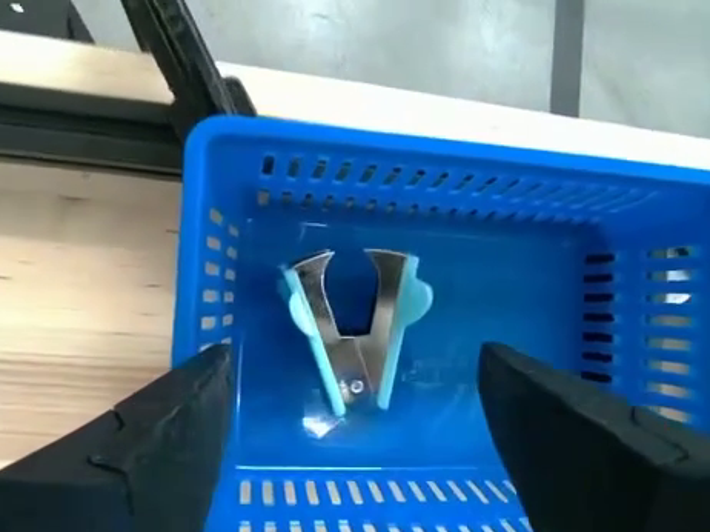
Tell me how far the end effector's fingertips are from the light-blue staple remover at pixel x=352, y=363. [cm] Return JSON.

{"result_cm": 5.8}

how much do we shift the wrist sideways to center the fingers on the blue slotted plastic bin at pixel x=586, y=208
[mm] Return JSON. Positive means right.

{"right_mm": 77}

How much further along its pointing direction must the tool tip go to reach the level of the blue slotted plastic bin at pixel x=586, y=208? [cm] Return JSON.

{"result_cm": 6.2}

